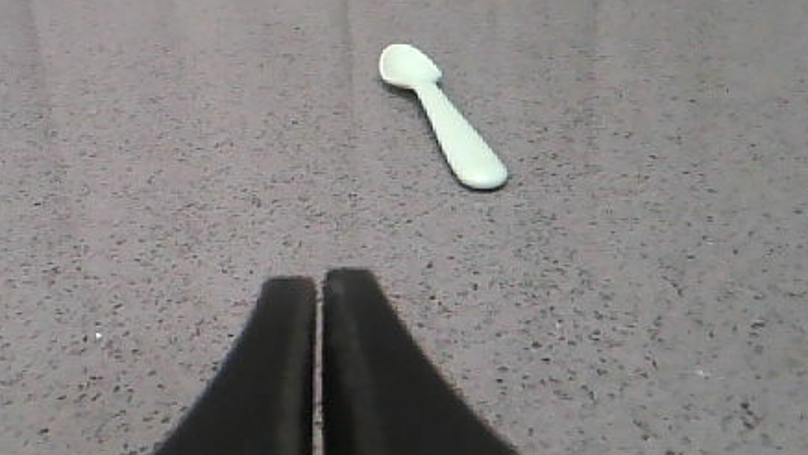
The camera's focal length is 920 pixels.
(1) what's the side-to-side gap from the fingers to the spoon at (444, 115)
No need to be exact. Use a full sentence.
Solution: Lining my fingers up with the spoon at (444, 115) takes a sideways move of 0.07 m to the right.
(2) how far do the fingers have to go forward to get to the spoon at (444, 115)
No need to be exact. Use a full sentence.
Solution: To be level with the spoon at (444, 115), the gripper must still advance 0.31 m.
